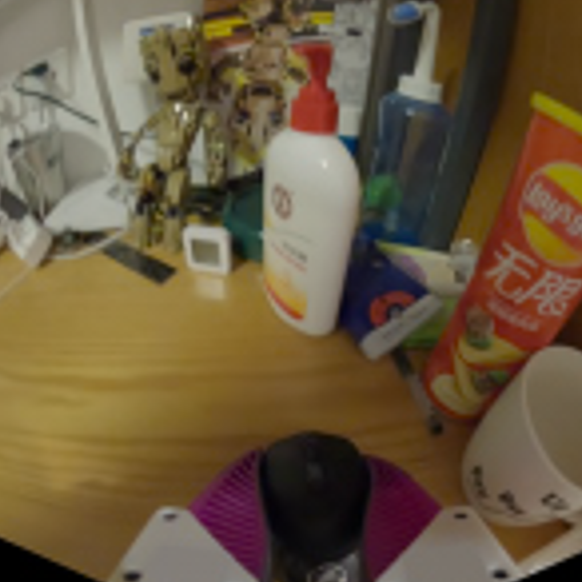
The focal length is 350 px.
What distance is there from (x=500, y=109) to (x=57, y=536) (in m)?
0.46

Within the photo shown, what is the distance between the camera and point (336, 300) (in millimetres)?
247

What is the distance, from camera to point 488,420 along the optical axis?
0.17 m

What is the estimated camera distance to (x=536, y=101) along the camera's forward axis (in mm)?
110

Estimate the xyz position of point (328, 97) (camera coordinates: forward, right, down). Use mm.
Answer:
(172, 20, -108)

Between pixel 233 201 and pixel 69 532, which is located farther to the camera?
pixel 233 201

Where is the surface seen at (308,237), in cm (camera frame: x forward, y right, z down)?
(21.2, 1.1, -3.3)

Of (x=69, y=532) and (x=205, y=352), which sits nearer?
(x=69, y=532)

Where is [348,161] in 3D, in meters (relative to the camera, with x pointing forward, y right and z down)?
(0.189, 0.032, -0.075)

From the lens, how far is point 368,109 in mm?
357

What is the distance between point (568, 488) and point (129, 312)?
0.33 m

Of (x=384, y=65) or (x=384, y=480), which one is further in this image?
(x=384, y=65)

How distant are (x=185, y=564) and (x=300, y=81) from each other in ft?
1.38

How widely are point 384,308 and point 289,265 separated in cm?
8.3

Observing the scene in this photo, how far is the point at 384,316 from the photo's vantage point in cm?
25.8

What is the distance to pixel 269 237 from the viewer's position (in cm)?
24.7

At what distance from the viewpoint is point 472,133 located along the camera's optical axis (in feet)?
0.84

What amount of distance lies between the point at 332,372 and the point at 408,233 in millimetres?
181

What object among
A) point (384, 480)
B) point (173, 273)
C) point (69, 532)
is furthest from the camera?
point (173, 273)

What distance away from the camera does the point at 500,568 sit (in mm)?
57

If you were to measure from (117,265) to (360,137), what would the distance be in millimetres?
288

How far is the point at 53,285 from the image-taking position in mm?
309

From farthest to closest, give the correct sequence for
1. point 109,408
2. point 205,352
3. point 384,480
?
point 205,352, point 109,408, point 384,480
